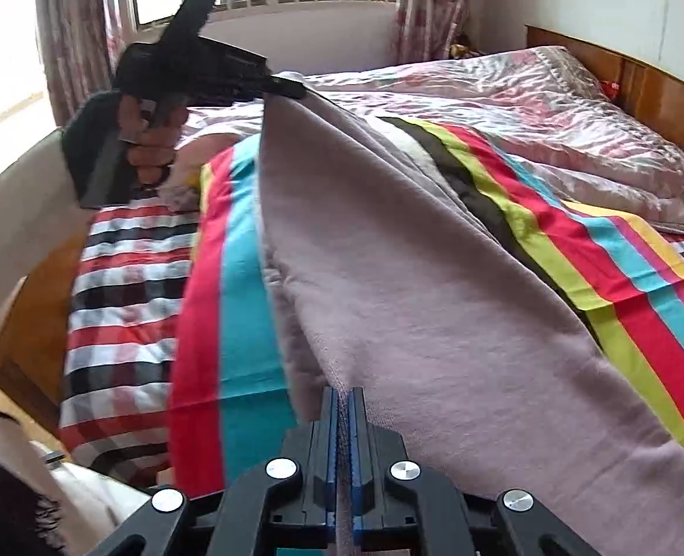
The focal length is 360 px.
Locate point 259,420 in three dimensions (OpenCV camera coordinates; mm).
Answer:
(-50, 85, 200)

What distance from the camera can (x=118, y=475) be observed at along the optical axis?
0.41 meters

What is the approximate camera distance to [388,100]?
45.83 inches

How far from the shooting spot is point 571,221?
1.178 ft

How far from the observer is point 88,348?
0.44 metres

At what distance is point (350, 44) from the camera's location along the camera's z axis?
1834 mm

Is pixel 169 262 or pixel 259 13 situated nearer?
pixel 169 262

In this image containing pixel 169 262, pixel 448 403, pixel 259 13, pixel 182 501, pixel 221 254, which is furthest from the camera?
pixel 259 13

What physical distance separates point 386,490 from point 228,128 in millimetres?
801

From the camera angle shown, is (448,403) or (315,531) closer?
(315,531)

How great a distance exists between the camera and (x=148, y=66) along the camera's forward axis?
213 millimetres

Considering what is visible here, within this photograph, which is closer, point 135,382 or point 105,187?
point 105,187

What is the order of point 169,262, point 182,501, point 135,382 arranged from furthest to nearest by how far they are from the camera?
1. point 169,262
2. point 135,382
3. point 182,501

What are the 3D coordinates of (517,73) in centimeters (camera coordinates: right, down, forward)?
(78.5, -94.6, 129.2)

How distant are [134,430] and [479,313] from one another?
17.84 inches

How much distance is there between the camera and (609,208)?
0.74 meters

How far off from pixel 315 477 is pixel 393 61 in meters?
2.37

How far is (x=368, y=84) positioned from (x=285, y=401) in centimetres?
140.1

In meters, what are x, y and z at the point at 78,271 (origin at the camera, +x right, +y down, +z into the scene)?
(-0.497, -0.025, 0.547)

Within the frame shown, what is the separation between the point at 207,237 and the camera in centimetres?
34.8

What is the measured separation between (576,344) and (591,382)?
0.03m

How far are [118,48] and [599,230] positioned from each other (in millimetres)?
2160

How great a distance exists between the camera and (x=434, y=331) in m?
0.22
